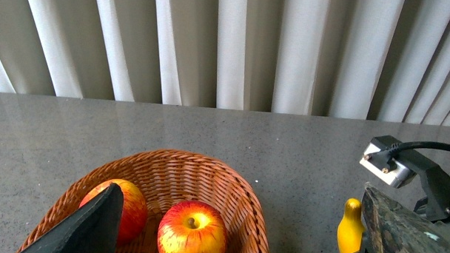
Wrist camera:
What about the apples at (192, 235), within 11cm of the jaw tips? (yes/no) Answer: No
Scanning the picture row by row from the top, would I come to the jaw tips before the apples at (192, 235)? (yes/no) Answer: Yes
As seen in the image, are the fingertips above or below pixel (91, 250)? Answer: Above
